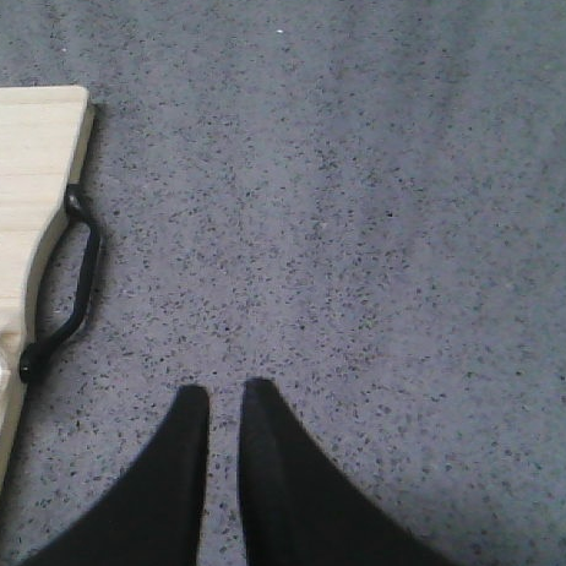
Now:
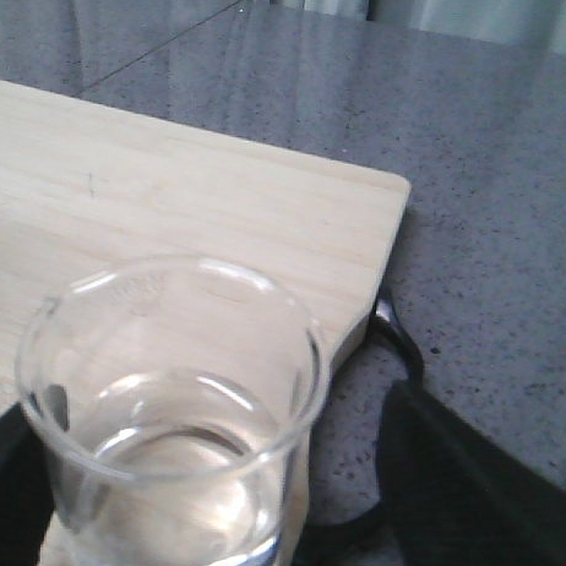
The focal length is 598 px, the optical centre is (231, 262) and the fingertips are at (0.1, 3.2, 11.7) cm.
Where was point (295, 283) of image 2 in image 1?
[8, 204]
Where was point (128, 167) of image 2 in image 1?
out of view
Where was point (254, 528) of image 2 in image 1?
out of view
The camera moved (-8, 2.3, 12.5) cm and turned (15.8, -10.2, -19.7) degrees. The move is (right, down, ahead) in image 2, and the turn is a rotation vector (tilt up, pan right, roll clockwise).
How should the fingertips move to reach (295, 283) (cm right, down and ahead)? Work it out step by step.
Match in image 1: (8, 204)
Lens distortion: small
With the camera's turn undone = (8, 204) rotated by (-15.8, 10.2, 19.7) degrees = (125, 315)
Parallax in x = 125 - 295 = -170 px
Pixels from centre = 125 - 231 = -106 px
Depth = (focal length * move right - pixels from centre * move ahead) / parallax = (598 * (-8) - (-106) * 12.5) / (-170) = (-4784 - (-1325)) / (-170) = -3459 / (-170) = 20.3 cm
Right of the camera = (x - centre x) * depth / focal length = (295 - 231) * 20.3 / 598 = 2.2 cm
Down from the camera = (y - centre y) * depth / focal length = (283 - 262) * 20.3 / 598 = 0.7 cm
From the fingertips = (right, down, depth) - fingertips = (2.2, 0.7, 20.3) - (0.1, 3.2, 11.7) = (2.1, -2.5, 8.6) cm
Would closing now pinch that exact spot? no
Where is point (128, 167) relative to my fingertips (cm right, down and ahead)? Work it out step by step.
Match in image 1: out of view, so can't triangulate
Estimated depth ~ 26.9 cm
Right of the camera = (x - centre x) * depth / focal length = (128 - 231) * 26.9 / 598 = -4.6 cm
Down from the camera = (y - centre y) * depth / focal length = (167 - 262) * 26.9 / 598 = -4.3 cm
From the fingertips = (right, down, depth) - fingertips = (-4.6, -4.3, 26.9) - (0.1, 3.2, 11.7) = (-4.7, -7.5, 15.2) cm
Would closing now pinch that exact spot? no
